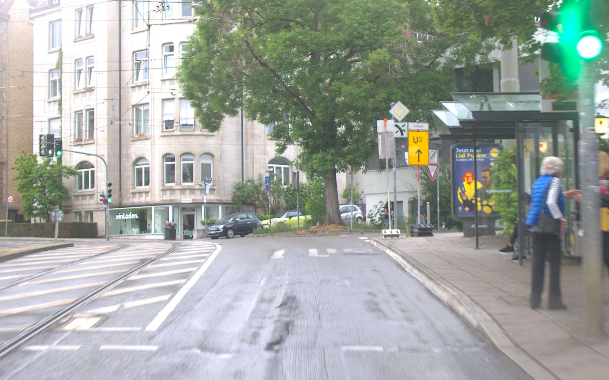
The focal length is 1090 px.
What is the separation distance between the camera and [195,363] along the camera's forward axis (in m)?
9.44

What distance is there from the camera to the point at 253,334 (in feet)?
36.3

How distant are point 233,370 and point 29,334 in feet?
9.88

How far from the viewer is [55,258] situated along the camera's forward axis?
22.7 meters

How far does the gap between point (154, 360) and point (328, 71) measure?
37.8 metres

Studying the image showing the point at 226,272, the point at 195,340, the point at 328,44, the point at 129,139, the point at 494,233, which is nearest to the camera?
the point at 195,340

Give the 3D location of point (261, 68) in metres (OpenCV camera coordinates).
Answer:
(-2.12, -6.04, 56.09)

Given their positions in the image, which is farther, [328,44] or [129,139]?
[129,139]

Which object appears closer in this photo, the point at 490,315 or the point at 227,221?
the point at 490,315

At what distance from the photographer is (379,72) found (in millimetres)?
46706

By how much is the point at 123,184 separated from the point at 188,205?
20.8 ft

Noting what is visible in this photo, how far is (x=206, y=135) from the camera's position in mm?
71809

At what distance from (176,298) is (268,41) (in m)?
34.2

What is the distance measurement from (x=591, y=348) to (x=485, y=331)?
1282mm

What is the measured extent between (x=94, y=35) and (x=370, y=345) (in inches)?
2750

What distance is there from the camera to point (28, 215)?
7788 centimetres

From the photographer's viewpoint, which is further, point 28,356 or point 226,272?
point 226,272

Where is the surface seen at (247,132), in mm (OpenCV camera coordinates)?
(-3761, -3673, 74317)

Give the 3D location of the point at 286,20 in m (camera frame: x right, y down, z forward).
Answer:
(-0.72, -7.30, 48.10)

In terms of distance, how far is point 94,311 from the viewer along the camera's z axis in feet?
42.8

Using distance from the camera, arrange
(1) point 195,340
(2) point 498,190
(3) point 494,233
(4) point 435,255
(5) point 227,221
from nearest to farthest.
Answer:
(1) point 195,340
(4) point 435,255
(2) point 498,190
(3) point 494,233
(5) point 227,221

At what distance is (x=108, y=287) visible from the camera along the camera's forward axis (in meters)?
15.8

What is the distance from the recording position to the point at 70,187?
76.2m
